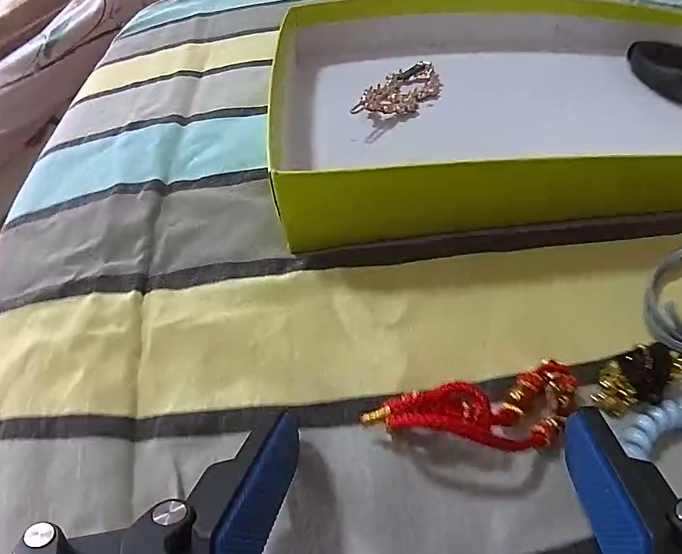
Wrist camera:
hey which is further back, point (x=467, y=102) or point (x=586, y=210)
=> point (x=467, y=102)
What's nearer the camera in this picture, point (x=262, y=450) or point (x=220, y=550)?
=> point (x=220, y=550)
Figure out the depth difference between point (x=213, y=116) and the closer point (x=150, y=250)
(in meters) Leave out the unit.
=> 0.054
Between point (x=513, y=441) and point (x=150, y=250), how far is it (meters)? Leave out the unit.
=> 0.137
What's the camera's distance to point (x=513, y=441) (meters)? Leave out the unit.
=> 0.110
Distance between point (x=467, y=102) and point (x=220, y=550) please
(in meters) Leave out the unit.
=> 0.204
